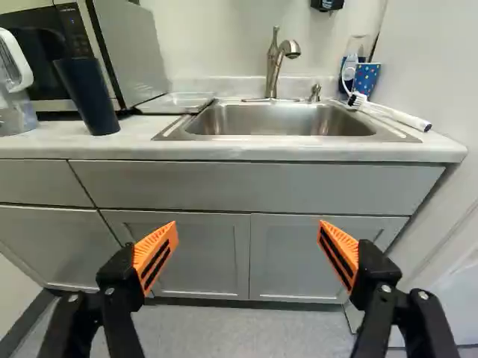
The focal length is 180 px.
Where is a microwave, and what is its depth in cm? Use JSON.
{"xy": [113, 31], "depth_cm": 49.2}
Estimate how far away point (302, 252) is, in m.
0.564
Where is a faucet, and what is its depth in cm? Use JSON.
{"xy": [289, 48], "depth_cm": 53.8}
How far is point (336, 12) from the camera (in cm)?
69.1
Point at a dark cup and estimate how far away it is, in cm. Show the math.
Pixel: (80, 72)
Edges: (73, 100), (106, 89)
Span in pixels = √((106 - 73)² + (100 - 89)²) = 35 px
Real span ≈ 7.6 cm
Distance = focal length × real span / span in pixels = 180 × 7.6 / 35 = 39.1 cm
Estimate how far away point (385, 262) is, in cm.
11.7
